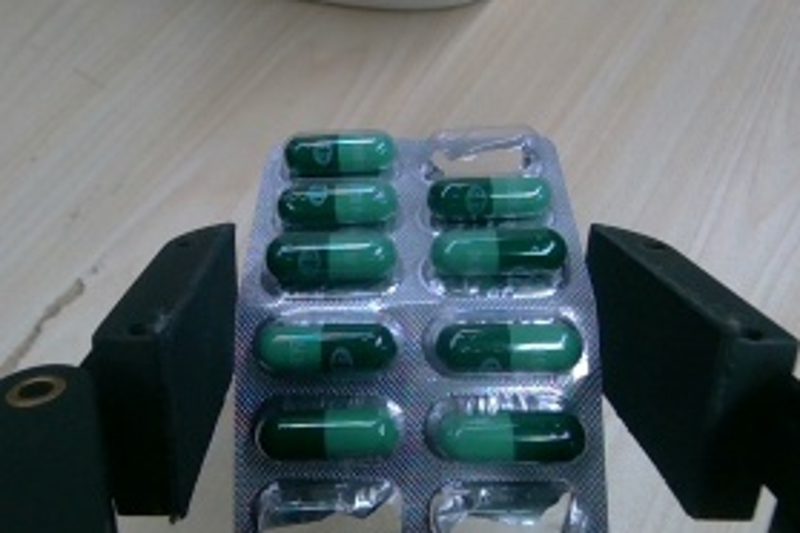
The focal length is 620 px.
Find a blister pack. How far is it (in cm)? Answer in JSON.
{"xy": [420, 437], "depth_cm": 8.2}
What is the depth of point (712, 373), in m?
0.07
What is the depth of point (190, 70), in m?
0.27
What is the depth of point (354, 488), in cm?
8.2
